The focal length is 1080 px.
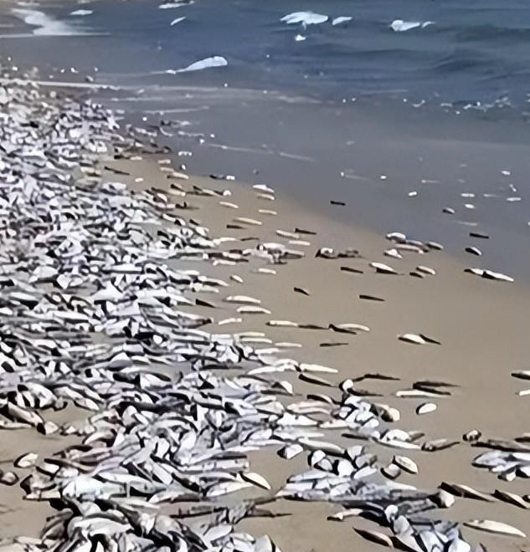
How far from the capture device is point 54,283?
711 cm

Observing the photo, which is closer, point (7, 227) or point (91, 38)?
point (7, 227)

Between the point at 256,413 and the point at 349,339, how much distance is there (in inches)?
57.0

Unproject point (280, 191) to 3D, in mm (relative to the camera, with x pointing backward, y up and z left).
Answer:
(-11400, 882, -167)

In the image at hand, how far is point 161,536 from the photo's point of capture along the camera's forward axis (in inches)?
155

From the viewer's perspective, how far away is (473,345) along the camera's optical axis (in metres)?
6.40

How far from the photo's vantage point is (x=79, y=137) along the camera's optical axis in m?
14.5

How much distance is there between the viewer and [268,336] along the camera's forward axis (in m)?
6.39

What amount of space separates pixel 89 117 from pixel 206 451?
13225mm

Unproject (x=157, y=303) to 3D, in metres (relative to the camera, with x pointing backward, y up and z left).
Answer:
(-6.79, -0.17, 0.67)

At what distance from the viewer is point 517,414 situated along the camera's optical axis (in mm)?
5314

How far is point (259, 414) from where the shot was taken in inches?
200

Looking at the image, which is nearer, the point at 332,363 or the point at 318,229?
the point at 332,363

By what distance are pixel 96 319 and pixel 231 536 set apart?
2624mm

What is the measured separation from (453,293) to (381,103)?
1256 cm

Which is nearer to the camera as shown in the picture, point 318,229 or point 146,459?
point 146,459

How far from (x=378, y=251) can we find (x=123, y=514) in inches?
196

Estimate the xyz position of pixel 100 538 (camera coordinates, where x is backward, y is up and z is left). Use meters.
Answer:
(-3.91, -0.95, 0.60)

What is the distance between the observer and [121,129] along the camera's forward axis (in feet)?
52.5

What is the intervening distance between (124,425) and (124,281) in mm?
2460

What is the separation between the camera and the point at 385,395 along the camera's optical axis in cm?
553

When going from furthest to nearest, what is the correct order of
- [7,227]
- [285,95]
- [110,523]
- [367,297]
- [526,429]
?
1. [285,95]
2. [7,227]
3. [367,297]
4. [526,429]
5. [110,523]

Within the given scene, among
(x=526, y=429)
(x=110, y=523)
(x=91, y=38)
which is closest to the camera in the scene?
(x=110, y=523)
